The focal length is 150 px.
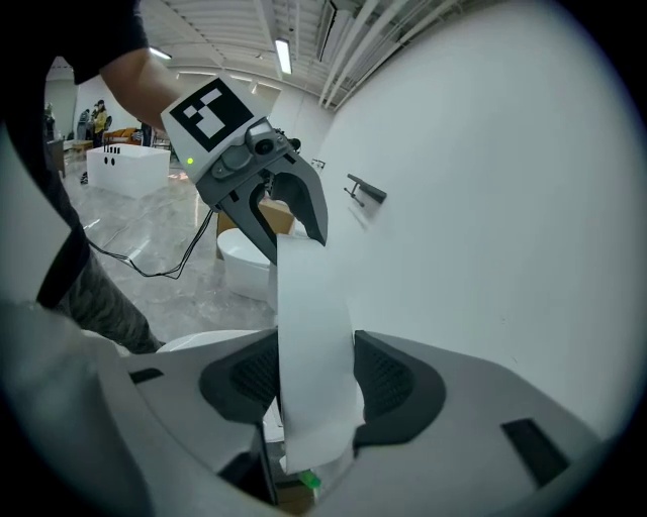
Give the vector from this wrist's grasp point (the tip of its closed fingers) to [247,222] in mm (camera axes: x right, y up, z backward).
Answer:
(-66, 85, -31)

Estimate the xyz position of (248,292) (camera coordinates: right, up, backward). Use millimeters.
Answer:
(-577, -286, -1103)

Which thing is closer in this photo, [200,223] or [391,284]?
[391,284]

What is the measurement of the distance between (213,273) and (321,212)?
1.361 m

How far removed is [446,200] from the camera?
0.333 meters

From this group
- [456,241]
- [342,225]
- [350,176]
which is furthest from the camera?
[342,225]

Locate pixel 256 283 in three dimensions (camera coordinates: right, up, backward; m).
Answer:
(-0.475, -0.199, -1.038)

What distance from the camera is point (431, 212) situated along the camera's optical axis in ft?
1.230

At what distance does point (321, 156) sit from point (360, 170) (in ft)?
7.369

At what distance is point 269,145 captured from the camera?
0.122 meters

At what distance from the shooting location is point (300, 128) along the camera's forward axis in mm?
3410

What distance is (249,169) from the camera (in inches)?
5.06

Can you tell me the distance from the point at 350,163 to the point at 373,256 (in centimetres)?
91.8

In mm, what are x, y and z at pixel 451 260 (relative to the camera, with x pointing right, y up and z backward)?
(302, -10, -293)

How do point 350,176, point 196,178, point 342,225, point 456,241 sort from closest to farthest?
point 196,178 → point 456,241 → point 350,176 → point 342,225

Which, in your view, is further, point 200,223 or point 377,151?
point 200,223

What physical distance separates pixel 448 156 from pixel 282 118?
4.670 m

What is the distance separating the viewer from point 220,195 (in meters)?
0.125

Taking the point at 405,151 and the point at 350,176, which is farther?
the point at 350,176

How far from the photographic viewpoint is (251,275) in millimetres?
980

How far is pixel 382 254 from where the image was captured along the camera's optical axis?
521 mm

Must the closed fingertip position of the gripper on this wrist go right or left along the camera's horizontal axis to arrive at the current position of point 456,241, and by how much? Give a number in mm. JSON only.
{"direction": "right", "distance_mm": 325}

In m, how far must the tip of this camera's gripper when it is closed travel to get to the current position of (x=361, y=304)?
0.483

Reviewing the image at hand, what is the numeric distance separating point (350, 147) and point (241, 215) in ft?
4.844

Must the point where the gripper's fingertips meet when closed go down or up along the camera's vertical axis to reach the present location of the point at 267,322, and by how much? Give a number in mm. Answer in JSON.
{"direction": "down", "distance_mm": 448}

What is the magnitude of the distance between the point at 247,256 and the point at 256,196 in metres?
0.867

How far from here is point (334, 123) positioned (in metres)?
2.752
